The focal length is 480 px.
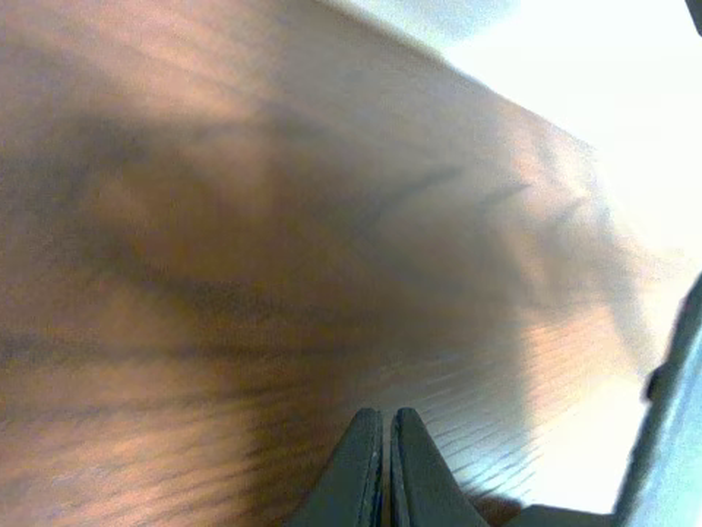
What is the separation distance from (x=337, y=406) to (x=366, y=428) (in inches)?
4.21

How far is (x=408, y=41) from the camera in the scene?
10.36 inches

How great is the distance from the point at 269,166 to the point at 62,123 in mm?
67

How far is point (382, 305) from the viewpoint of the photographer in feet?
0.697

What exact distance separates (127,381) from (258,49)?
0.128 meters

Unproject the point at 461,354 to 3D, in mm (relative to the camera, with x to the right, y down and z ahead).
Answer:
(59, 49, 250)

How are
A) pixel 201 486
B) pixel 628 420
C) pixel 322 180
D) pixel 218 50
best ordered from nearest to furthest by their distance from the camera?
pixel 201 486, pixel 218 50, pixel 322 180, pixel 628 420

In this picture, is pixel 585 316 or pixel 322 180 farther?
pixel 585 316

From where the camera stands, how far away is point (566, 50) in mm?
310

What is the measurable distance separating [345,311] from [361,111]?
3.75 inches

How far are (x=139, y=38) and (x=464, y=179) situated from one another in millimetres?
188

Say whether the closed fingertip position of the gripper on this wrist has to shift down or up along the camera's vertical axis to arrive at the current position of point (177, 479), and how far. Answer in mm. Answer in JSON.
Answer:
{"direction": "down", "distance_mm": 28}

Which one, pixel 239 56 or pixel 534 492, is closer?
pixel 239 56

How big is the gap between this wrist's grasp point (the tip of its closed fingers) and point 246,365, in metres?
0.076

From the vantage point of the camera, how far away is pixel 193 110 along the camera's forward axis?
0.529 ft

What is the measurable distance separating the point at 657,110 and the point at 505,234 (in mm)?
271

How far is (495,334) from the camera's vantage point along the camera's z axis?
0.279 meters

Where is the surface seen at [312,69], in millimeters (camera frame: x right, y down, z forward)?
(-16, -83, 204)

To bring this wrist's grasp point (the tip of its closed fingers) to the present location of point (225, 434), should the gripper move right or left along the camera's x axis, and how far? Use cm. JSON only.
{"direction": "left", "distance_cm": 4.5}

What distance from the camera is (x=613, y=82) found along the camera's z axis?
369 mm

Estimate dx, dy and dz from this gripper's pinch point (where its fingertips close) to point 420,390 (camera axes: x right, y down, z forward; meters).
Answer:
(0.027, 0.026, 0.127)

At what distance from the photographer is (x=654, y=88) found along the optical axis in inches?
15.64

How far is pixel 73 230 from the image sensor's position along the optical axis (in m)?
0.131

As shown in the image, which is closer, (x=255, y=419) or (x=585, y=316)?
(x=255, y=419)

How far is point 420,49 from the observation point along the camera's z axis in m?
0.271

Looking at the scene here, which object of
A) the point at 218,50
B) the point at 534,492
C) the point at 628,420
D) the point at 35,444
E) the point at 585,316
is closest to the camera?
the point at 35,444

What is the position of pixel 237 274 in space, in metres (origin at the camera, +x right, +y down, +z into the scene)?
(-0.038, 0.004, 0.163)
